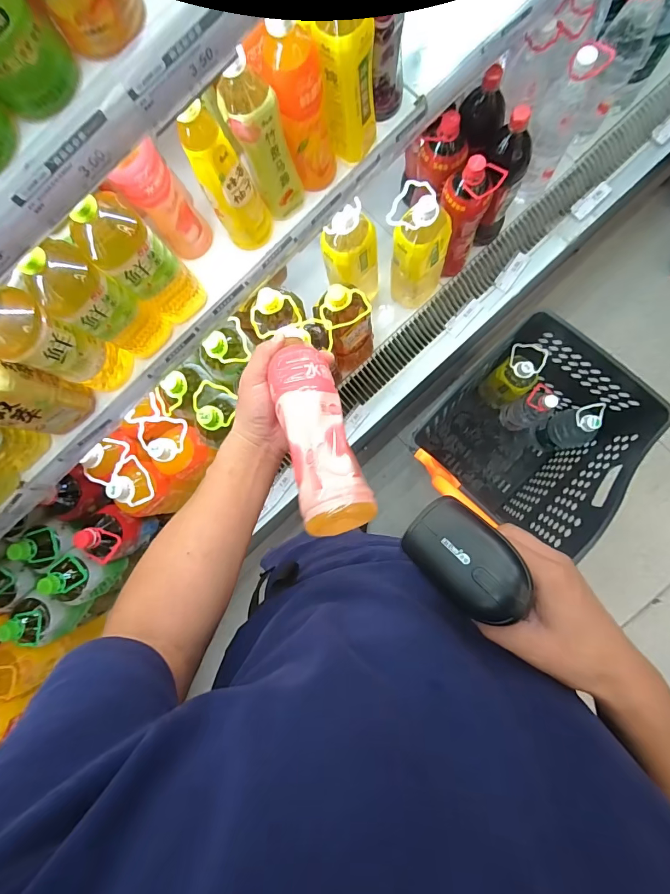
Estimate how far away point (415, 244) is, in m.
0.81
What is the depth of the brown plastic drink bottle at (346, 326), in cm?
86.2
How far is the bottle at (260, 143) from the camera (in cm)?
51.0
